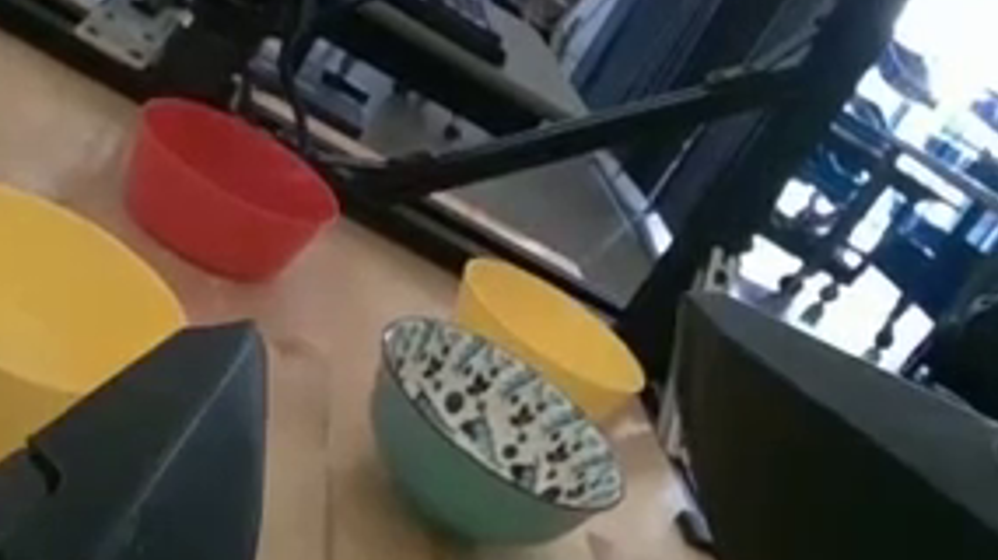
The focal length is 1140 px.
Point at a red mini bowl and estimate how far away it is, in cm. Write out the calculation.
Pixel: (232, 201)
Endpoints: (135, 150), (310, 238)
Size in pixels = sqrt((310 - 135)^2 + (238 - 150)^2) = 196 px
True size ≈ 9.8 cm
Depth = focal length * true size / size in pixels = 1140 * 9.8 / 196 = 57.0 cm
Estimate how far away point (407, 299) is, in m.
0.679
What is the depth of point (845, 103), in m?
0.749
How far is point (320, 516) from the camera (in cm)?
43.2
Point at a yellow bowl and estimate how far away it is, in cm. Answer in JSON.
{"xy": [15, 302], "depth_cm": 42.3}
